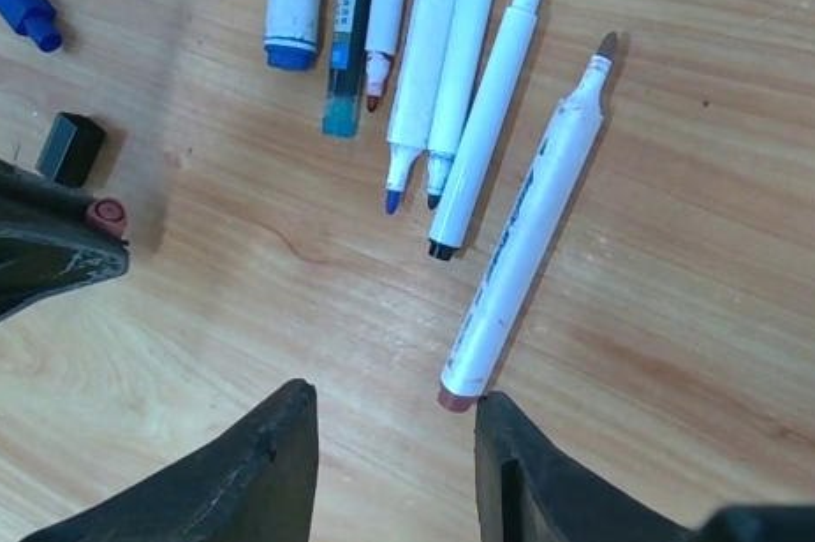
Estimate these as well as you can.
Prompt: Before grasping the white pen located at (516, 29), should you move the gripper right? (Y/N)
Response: Y.

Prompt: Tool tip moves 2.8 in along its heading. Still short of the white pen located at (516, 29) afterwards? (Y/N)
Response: Y.

